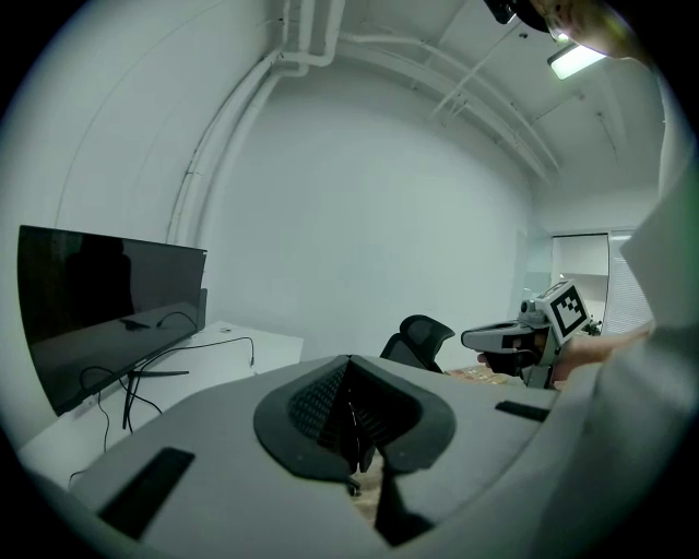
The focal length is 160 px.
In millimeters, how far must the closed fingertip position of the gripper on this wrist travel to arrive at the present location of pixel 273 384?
62

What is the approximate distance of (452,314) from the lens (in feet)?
4.596

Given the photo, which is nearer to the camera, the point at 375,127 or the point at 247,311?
the point at 247,311

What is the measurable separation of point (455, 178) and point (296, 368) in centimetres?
200.2

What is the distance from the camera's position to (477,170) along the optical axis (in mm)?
1435

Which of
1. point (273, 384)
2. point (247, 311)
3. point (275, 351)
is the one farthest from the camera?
point (247, 311)

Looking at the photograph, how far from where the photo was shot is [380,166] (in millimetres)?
1174

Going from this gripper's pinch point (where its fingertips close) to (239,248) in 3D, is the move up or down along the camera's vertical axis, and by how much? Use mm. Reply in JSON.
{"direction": "up", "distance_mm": 249}

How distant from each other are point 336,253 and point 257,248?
1.779 ft

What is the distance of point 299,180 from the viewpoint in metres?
1.048

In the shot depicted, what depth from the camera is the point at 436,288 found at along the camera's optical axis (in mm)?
1340

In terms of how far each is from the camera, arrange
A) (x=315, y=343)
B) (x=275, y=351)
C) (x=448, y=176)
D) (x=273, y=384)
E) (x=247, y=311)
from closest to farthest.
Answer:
(x=273, y=384), (x=275, y=351), (x=247, y=311), (x=315, y=343), (x=448, y=176)

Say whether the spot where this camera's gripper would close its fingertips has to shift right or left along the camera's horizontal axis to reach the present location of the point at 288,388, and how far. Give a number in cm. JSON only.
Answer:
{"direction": "left", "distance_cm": 3.5}

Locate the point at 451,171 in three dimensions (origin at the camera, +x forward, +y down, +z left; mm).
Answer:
(1342, -1069, -1047)

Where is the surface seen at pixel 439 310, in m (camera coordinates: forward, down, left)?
(1.361, 0.299, -0.824)

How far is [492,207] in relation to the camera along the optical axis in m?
1.491

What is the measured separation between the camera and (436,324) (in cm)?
68.7

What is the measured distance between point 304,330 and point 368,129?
1723 millimetres

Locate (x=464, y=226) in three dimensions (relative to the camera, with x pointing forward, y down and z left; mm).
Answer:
(1391, -502, -1147)

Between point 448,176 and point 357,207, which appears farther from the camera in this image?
point 448,176

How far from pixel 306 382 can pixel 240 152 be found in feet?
5.008

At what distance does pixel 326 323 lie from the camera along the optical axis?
114.4cm

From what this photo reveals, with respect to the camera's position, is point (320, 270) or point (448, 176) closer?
point (320, 270)

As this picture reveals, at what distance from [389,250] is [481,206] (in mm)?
1302

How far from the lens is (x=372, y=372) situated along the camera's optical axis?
0.083 m

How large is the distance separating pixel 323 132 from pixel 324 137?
0.049 m

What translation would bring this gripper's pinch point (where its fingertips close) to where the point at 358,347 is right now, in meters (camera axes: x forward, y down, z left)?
(1.099, 0.488, -0.075)
